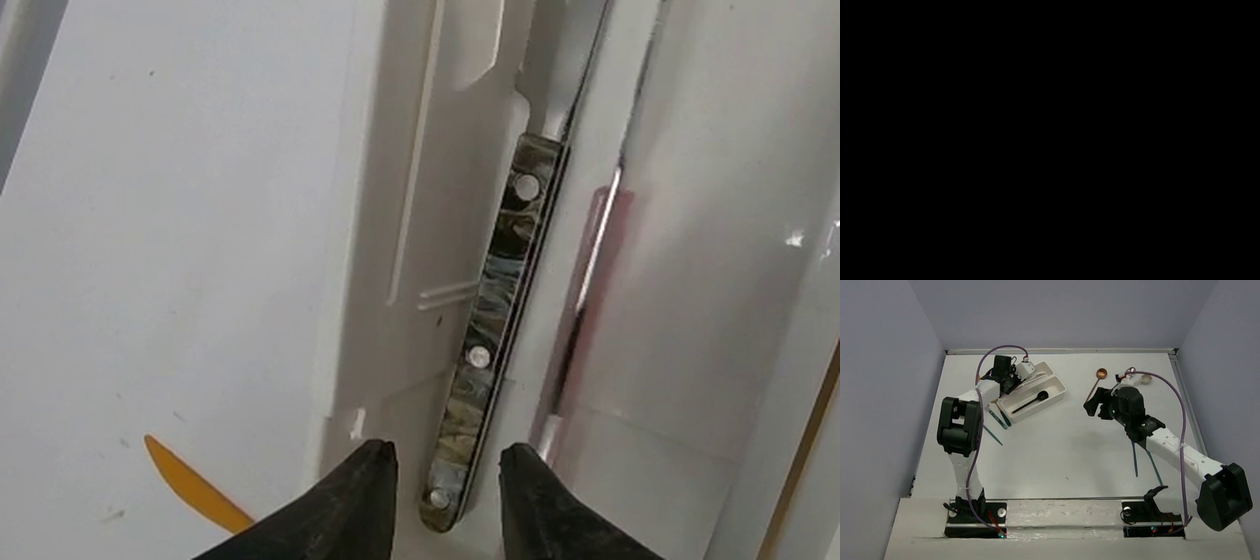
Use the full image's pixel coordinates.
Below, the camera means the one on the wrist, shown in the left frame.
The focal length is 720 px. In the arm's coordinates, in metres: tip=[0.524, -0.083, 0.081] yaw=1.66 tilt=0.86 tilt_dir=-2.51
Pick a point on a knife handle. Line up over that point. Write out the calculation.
Knife handle: at (493, 327)
Where the gripper would land: (548, 399)
Gap right in the image ≈ -0.012 m
Gap up in the image ≈ 0.020 m
Image right, in the arm's axes = (cos(yaw), sin(yaw)) = (cos(1.66), sin(1.66)) = (-0.089, 0.996)
Image up, in the arm's axes = (-sin(yaw), cos(yaw)) = (-0.996, -0.089)
Move = gap right × image right + gap up × image up = -0.012 × (-0.089, 0.996) + 0.020 × (-0.996, -0.089) = (-0.019, -0.014) m
New position = tip + move = (0.524, -0.083) + (-0.019, -0.014) = (0.505, -0.097) m
Length of the move = √((-0.019)² + (-0.014)²) = 0.024 m
Lined up to begin with (within 0.02 m)? 0.024 ≥ 0.02, so no
